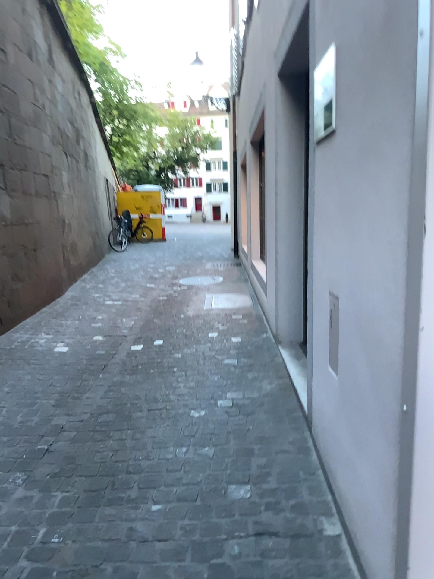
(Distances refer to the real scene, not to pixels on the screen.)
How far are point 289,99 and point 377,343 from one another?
274cm

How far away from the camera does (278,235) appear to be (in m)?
3.82

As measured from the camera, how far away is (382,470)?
132cm

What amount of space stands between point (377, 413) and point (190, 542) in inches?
34.1

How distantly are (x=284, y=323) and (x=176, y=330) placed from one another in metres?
1.13

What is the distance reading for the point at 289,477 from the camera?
2109mm

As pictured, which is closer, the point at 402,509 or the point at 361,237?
the point at 402,509

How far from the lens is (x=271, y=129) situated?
3.72 meters

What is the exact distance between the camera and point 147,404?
116 inches

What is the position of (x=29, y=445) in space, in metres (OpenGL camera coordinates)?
(-0.98, -0.85, -2.52)

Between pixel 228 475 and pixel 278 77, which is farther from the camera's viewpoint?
pixel 278 77

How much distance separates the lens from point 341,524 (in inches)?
69.4

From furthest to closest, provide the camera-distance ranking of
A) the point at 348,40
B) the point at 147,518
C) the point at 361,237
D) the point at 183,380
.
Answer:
the point at 183,380 > the point at 147,518 > the point at 348,40 > the point at 361,237

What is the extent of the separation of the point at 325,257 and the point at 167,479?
119 cm

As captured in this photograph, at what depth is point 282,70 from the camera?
3389mm

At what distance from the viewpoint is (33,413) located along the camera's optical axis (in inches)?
114

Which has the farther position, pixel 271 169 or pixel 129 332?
pixel 129 332

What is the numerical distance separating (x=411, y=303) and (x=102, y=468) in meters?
1.76

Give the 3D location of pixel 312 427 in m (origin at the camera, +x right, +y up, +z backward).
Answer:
(0.46, -0.70, -2.33)

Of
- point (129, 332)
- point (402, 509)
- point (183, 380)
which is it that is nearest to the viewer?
point (402, 509)

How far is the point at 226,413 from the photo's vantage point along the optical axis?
9.06 ft

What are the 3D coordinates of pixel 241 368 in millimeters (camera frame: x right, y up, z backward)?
(184, -611, -3439)

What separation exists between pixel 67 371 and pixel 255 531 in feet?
7.30
